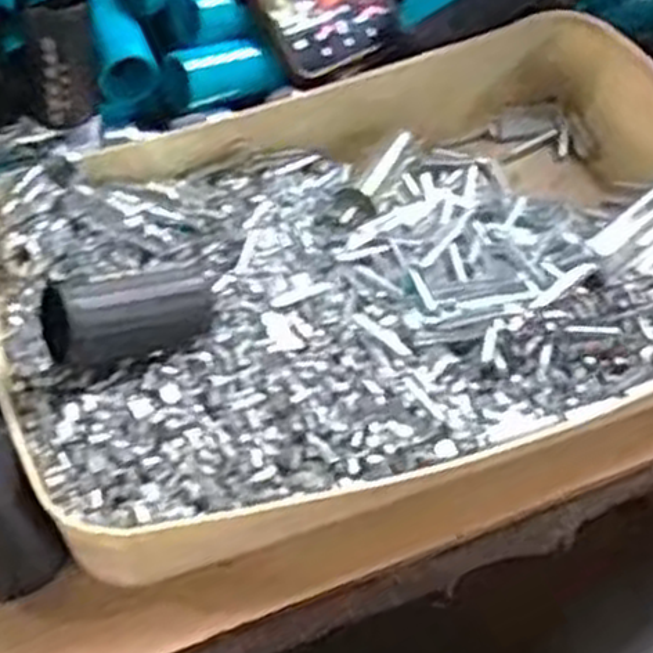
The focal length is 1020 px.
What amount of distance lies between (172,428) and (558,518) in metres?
0.159

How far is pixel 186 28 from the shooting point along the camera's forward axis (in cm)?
52.0

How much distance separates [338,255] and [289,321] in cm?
5.4

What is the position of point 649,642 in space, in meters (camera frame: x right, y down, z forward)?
(0.170, 0.166, 0.558)

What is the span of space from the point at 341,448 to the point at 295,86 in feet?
0.716

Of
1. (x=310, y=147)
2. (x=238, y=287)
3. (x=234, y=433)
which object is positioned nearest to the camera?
(x=234, y=433)

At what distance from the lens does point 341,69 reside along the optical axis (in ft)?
1.707

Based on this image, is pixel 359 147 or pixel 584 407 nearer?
pixel 584 407

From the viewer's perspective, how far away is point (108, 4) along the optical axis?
51.4cm

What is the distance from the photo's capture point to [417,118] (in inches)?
21.31

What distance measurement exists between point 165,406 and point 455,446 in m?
0.111

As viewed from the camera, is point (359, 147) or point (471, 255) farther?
point (359, 147)

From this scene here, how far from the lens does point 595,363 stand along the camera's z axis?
41.1cm

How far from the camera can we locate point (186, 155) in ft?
1.654

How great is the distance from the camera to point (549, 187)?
515 mm

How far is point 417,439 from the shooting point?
0.380 m

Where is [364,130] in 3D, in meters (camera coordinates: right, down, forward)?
(0.020, -0.103, 0.534)

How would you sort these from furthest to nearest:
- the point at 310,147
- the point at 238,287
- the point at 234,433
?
the point at 310,147 > the point at 238,287 > the point at 234,433

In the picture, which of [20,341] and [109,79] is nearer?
[20,341]

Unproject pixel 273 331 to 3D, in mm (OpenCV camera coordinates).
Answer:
(-22, 2, 427)

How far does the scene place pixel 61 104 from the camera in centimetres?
48.3

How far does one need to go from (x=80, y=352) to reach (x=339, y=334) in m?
0.107
